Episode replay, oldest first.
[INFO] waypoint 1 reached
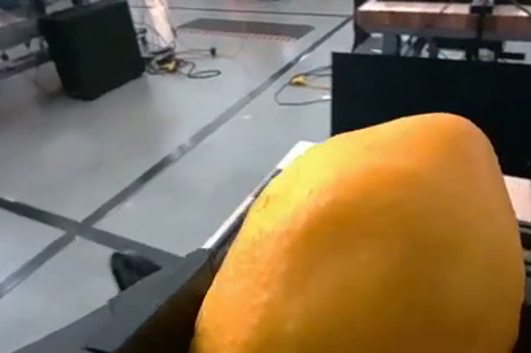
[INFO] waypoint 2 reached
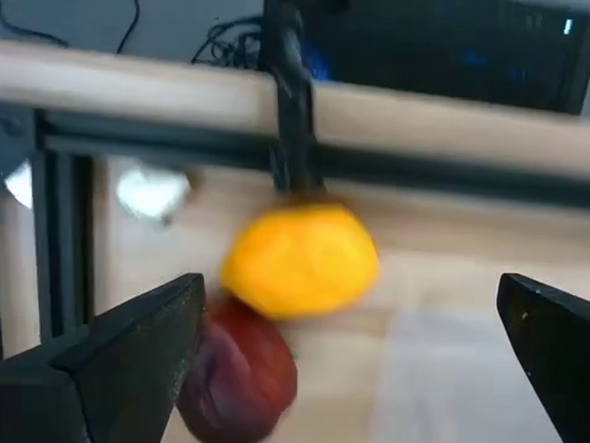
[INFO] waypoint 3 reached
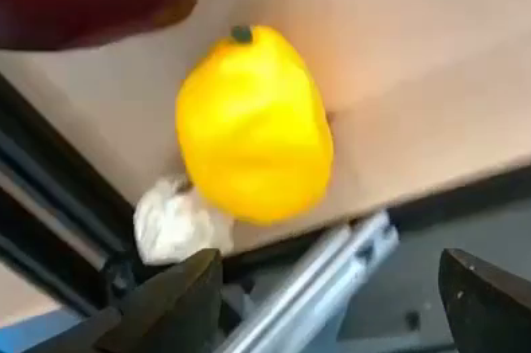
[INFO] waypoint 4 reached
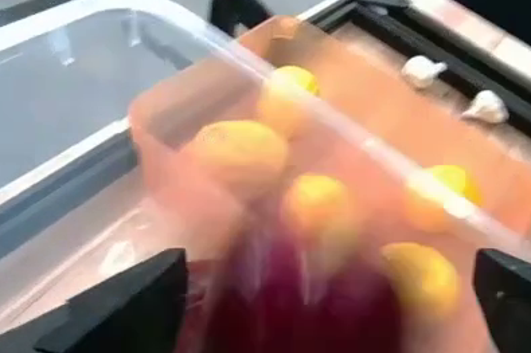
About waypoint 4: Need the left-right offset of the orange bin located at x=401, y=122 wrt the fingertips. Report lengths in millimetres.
Right 79 mm
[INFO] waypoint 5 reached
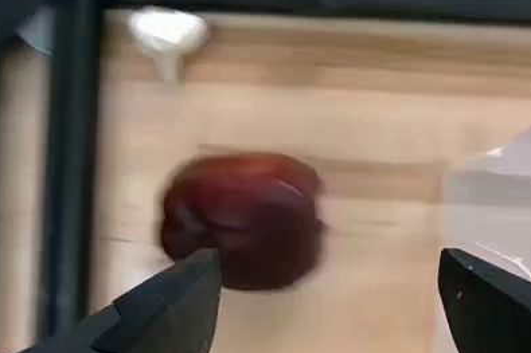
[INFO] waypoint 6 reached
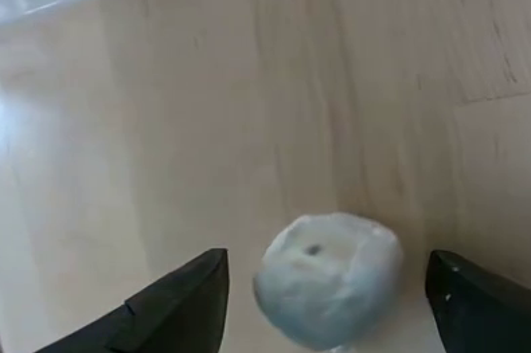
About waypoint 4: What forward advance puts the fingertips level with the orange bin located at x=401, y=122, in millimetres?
Approx. 277 mm
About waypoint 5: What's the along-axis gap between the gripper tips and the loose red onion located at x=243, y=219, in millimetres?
Approx. 62 mm
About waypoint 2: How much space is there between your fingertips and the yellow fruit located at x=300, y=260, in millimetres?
Approx. 68 mm
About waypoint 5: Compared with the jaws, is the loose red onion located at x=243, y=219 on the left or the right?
Left
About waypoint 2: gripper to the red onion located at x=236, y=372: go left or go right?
Left
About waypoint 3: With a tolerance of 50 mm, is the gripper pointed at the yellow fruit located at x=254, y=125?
Yes
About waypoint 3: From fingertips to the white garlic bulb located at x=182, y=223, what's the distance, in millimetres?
Approx. 89 mm
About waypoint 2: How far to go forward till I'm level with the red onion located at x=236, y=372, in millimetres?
Approx. 56 mm
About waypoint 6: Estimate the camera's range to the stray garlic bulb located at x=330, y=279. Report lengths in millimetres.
Approx. 98 mm
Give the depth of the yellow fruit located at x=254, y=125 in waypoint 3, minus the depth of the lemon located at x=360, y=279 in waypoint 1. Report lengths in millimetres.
65 mm
